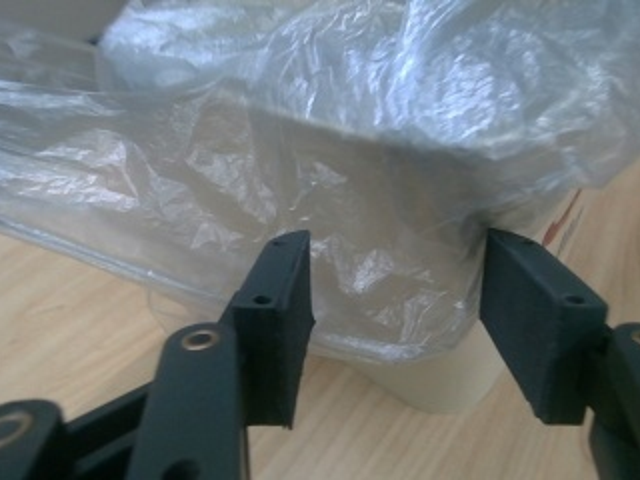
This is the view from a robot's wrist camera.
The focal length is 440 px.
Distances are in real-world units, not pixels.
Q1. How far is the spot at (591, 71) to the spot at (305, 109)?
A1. 6.2 centimeters.

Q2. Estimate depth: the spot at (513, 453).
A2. 17.2 centimeters.

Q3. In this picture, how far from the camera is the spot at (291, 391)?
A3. 7.9 centimeters.

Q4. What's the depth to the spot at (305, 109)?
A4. 10.2 centimeters.

